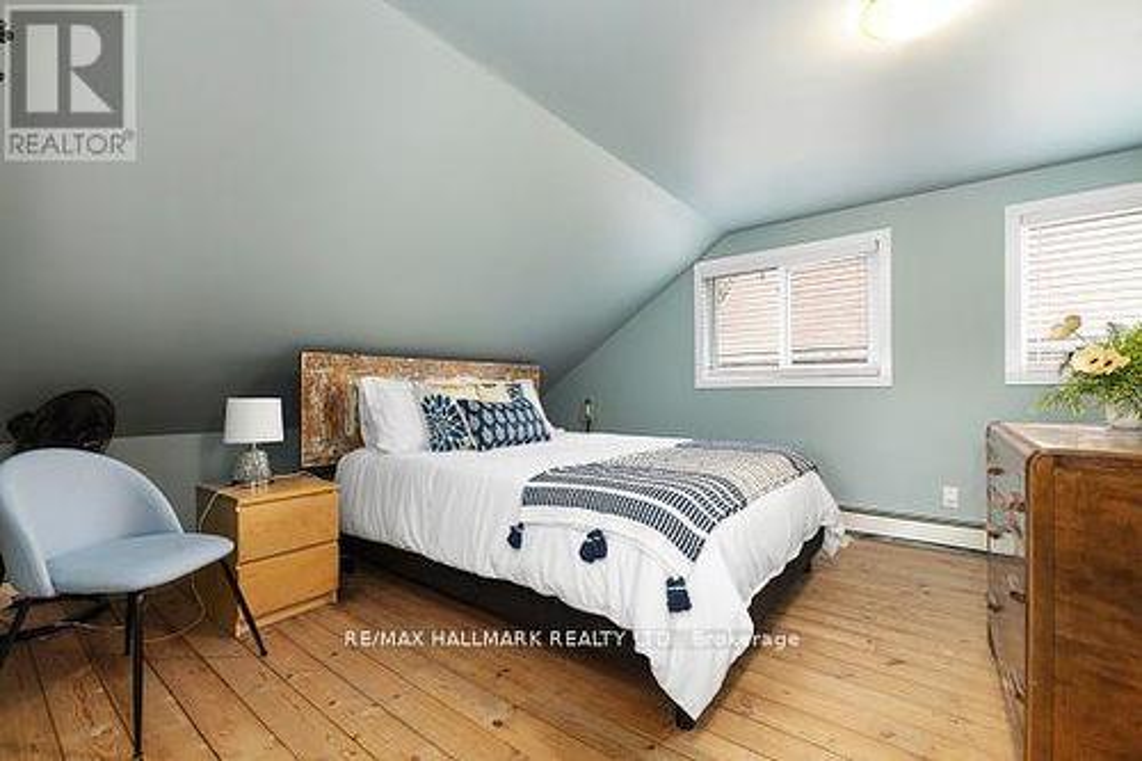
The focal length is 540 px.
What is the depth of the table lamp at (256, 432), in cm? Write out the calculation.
Opposite edges: (253, 396), (253, 487)
Physical size ≈ 40.7 cm
Size in pixels = 487 − 396 = 91 px
Distance = focal length × physical size ÷ size in pixels = 540 × 40.7 ÷ 91 = 241.5 cm
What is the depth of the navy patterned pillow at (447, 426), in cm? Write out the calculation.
Opposite edges: (440, 393), (452, 451)
Physical size ≈ 32.6 cm
Size in pixels = √((452 − 440)² + (451 − 393)²) = 59 px
Distance = focal length × physical size ÷ size in pixels = 540 × 32.6 ÷ 59 = 298.4 cm
